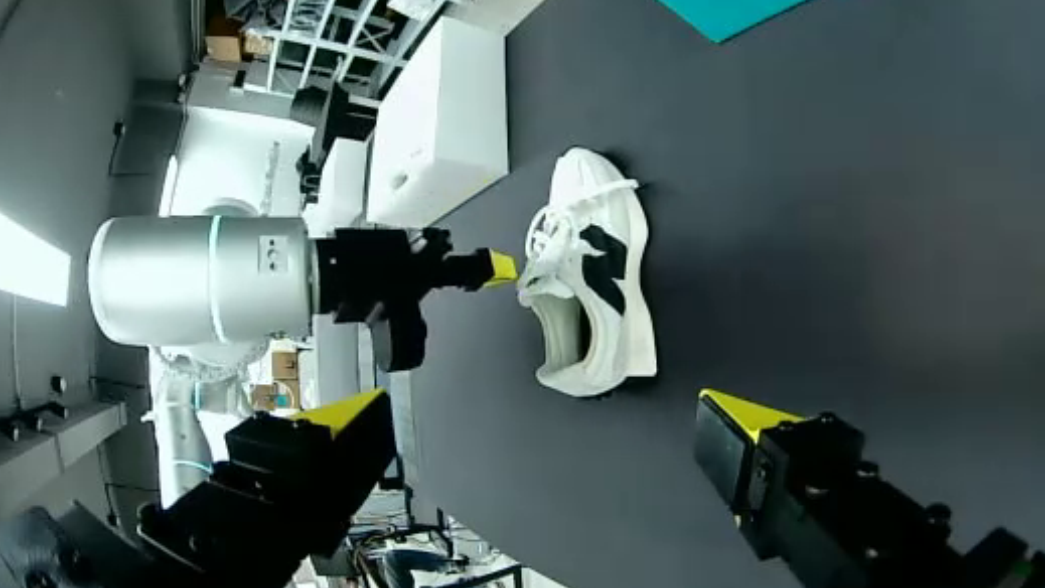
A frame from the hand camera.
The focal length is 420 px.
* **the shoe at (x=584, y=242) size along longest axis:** 11.0 inches
